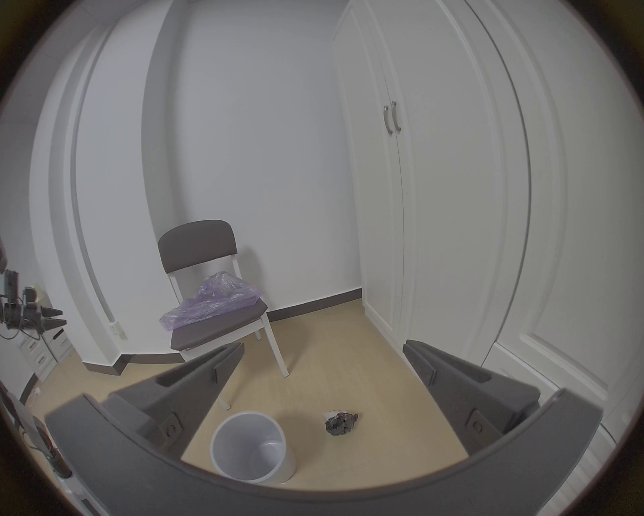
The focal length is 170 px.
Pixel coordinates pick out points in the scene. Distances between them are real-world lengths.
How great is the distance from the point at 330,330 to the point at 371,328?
26.7 cm

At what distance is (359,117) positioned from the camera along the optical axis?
0.647 metres

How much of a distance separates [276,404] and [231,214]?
3.427 ft

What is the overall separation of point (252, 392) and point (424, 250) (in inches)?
38.35

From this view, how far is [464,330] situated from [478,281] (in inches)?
6.38

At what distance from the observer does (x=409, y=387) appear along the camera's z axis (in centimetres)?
62.0

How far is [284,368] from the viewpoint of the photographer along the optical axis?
76.3 centimetres

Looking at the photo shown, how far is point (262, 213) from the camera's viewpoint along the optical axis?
1.019 meters

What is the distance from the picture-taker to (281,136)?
0.916 m

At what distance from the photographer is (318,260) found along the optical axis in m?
1.202

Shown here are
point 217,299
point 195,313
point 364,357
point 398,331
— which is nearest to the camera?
point 195,313

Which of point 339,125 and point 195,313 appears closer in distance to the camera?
point 195,313

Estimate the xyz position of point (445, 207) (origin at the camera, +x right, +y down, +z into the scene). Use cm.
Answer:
(33.4, -13.7, 39.7)

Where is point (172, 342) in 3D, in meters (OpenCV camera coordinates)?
(-0.519, 0.293, 0.452)

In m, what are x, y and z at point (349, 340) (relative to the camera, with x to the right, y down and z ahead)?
(0.163, 0.489, 0.976)

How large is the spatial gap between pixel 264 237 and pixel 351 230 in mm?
591

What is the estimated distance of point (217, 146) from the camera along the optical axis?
831 millimetres

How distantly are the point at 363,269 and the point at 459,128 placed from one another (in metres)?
0.835

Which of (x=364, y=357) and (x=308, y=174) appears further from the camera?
(x=308, y=174)

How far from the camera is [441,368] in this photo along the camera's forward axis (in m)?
0.060

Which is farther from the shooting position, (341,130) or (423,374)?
(341,130)

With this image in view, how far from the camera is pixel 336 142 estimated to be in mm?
1008

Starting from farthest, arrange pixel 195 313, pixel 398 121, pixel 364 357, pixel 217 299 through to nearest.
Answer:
pixel 364 357 > pixel 217 299 > pixel 195 313 > pixel 398 121
